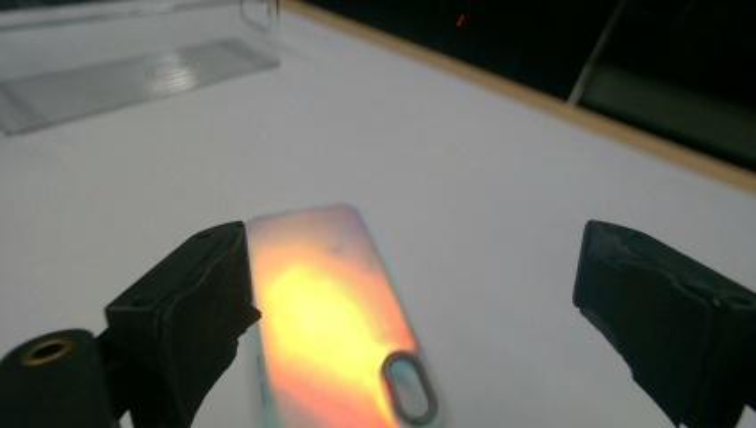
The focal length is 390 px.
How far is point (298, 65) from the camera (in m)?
0.410
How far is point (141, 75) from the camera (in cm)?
35.9
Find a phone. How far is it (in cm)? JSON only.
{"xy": [345, 378], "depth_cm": 17.7}
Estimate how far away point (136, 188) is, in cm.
25.3
